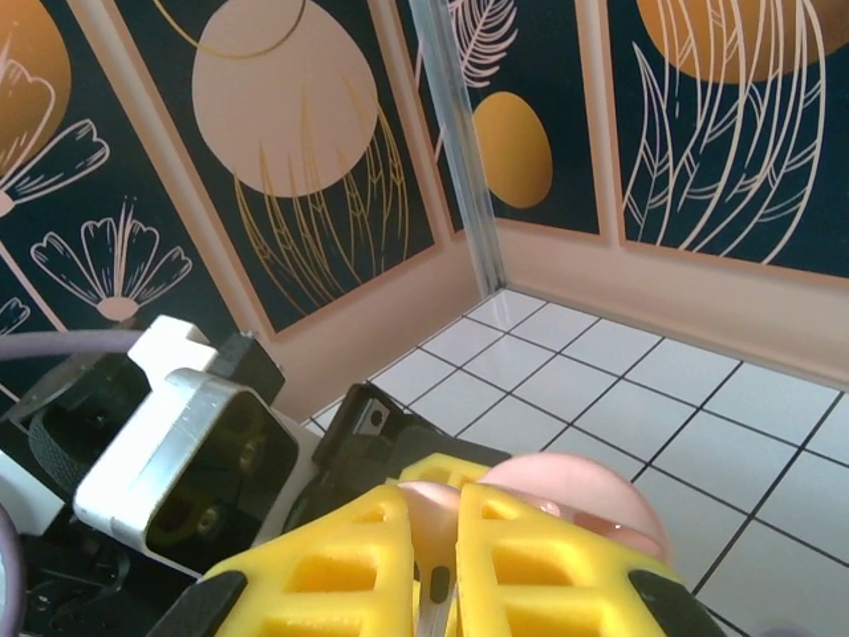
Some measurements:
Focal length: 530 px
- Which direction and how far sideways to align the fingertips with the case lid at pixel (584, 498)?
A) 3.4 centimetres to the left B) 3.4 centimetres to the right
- B) 3.4 centimetres to the right
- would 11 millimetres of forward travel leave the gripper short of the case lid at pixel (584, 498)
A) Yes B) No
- A) Yes
